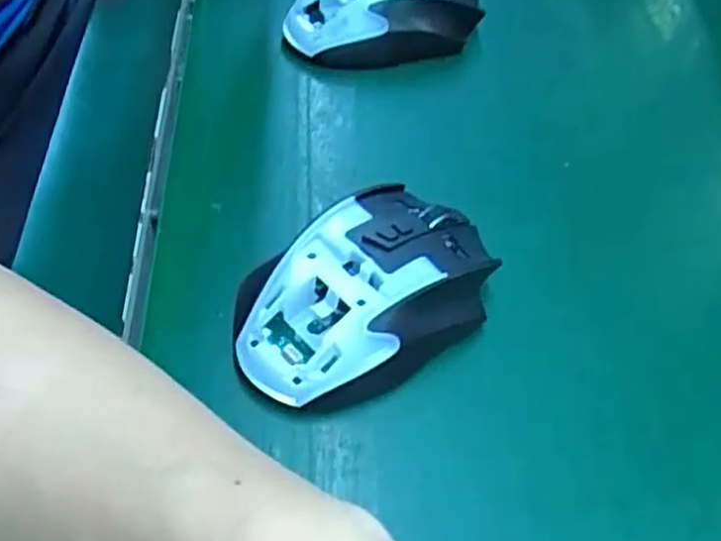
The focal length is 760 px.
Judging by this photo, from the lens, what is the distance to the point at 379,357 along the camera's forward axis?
28.4 centimetres

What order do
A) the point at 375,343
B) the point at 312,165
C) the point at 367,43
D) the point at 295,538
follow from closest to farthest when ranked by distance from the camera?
the point at 295,538
the point at 375,343
the point at 312,165
the point at 367,43

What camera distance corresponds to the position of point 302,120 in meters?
0.40

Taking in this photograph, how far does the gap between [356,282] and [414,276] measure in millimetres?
22

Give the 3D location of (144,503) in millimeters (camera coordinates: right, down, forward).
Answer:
(-56, 60, 195)

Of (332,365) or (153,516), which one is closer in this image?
(153,516)

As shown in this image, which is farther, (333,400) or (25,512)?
(333,400)

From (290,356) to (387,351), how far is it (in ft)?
0.13

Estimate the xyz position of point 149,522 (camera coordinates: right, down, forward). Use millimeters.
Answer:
(-54, 64, 193)

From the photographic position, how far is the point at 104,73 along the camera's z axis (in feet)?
1.24

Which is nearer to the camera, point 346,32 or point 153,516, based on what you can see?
point 153,516

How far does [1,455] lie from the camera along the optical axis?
0.661 ft

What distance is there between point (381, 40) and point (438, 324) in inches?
7.61

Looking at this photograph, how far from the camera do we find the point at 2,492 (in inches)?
7.95

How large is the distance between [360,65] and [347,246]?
175 millimetres

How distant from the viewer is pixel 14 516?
0.666 feet

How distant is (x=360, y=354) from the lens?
0.920ft

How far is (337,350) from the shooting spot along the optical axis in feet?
0.92

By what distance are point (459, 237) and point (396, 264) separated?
1.64 inches

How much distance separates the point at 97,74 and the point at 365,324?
20.3cm

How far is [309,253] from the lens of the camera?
29.5cm

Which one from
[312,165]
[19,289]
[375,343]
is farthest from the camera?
[312,165]

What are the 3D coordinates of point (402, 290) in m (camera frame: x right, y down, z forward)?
(0.015, 0.007, 0.283)
